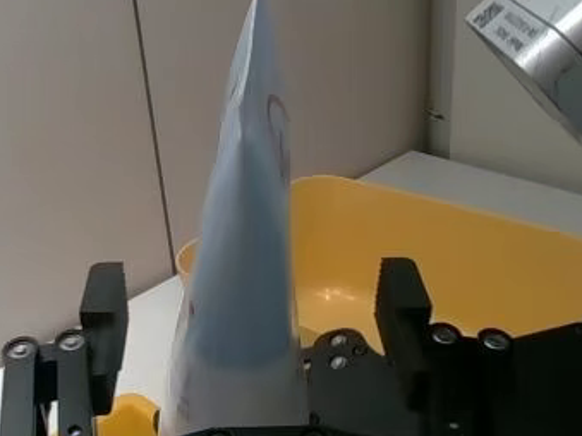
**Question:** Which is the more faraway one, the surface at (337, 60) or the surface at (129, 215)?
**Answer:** surface at (337, 60)

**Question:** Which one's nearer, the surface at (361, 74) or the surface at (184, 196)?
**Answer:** surface at (184, 196)

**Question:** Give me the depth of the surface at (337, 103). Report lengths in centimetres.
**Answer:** 79.1

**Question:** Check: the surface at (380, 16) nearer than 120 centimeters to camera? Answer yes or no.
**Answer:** yes

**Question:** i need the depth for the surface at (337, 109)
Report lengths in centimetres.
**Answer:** 79.5

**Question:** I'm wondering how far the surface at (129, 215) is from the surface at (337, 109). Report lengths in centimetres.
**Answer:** 30.6

